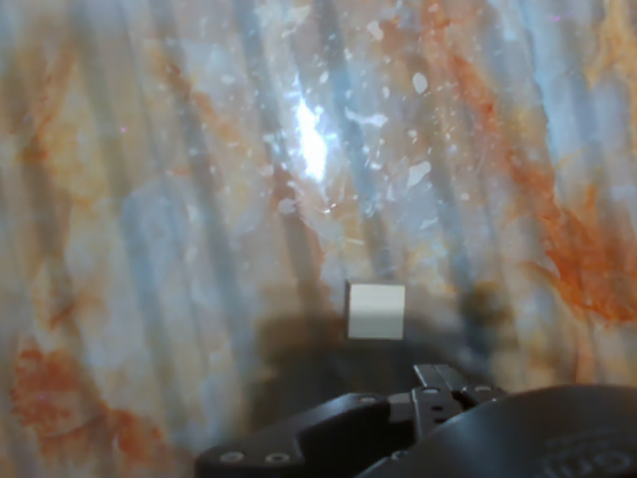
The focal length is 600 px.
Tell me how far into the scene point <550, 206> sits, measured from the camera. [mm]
351 mm
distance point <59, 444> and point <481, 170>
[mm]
289 mm
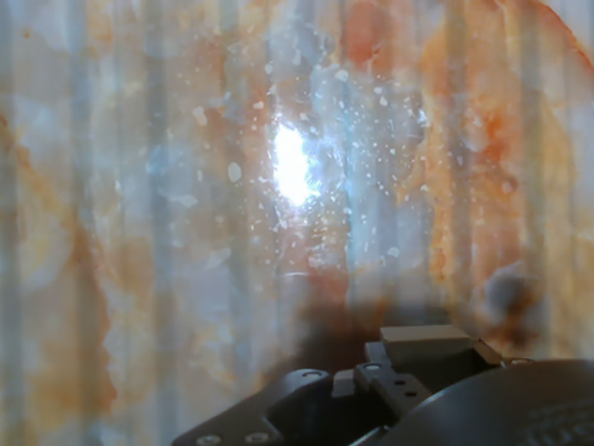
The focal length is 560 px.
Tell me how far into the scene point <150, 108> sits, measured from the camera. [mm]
343 mm
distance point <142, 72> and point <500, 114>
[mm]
218 mm
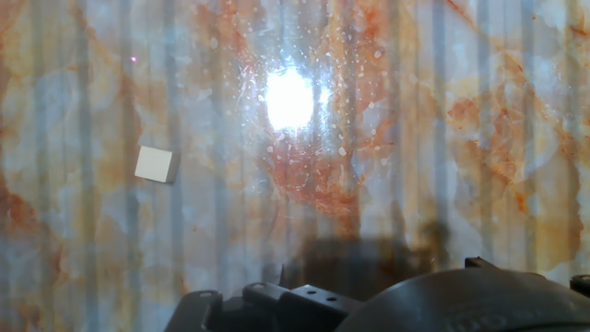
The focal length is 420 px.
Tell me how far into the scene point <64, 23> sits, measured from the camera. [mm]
425 mm
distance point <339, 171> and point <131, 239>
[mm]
225 mm
